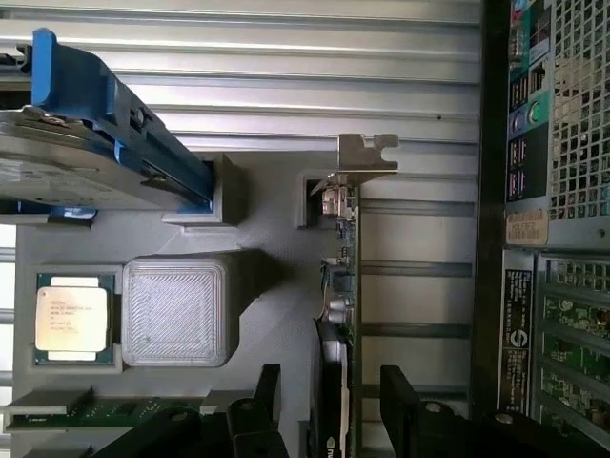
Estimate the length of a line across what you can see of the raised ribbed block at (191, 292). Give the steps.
Actual size ~ 2.9 cm
Endpoints: (191, 254), (191, 365)
Size in the image = 365 - 254 = 111 px
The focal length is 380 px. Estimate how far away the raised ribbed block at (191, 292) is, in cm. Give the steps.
Distance from the camera = focal length * actual size / size in the image = 380 * 2.9 / 111 = 9.9 cm
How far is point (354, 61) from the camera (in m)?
0.248
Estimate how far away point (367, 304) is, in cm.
24.3
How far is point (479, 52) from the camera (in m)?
0.247
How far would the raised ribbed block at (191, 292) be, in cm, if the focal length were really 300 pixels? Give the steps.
Distance from the camera = focal length * actual size / size in the image = 300 * 2.9 / 111 = 7.8 cm
